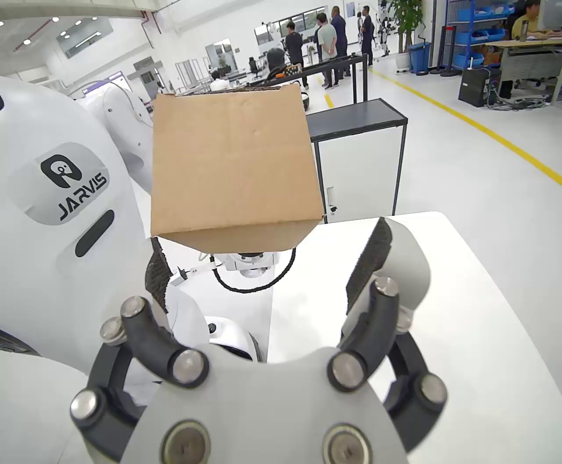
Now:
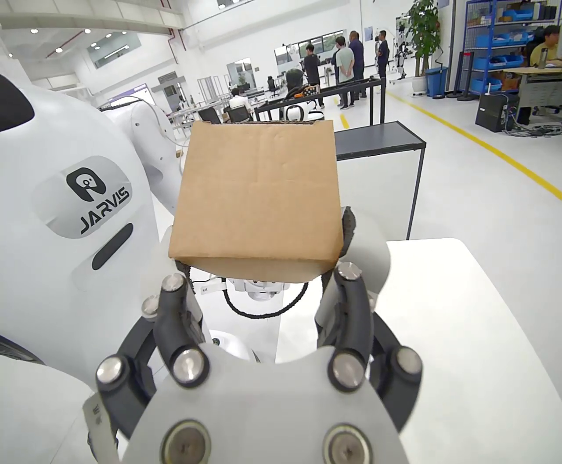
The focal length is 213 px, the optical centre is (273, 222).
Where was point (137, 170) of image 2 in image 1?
[113, 156]
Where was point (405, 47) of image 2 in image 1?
[388, 23]
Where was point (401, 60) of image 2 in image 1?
[384, 36]
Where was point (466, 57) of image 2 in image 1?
[449, 31]
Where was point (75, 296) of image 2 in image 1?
[61, 282]
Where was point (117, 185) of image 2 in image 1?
[93, 171]
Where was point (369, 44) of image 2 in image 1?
[352, 20]
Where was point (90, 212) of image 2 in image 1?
[68, 199]
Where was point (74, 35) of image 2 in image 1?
[42, 24]
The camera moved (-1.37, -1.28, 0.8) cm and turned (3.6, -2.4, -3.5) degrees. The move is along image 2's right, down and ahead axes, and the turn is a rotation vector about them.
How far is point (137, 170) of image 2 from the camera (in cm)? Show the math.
Match in image 1: (113, 156)
Lens distortion: small
With the camera's turn undone = (113, 156) rotated by (-3.6, 2.4, 3.5) degrees = (133, 163)
Disparity in y = 163 - 170 = -7 px, too small to triangulate
Depth ≈ 28.0 cm
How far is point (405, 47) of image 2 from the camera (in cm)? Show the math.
Match in image 1: (388, 23)
Lens distortion: too large to triangulate
Depth ≈ 502.6 cm
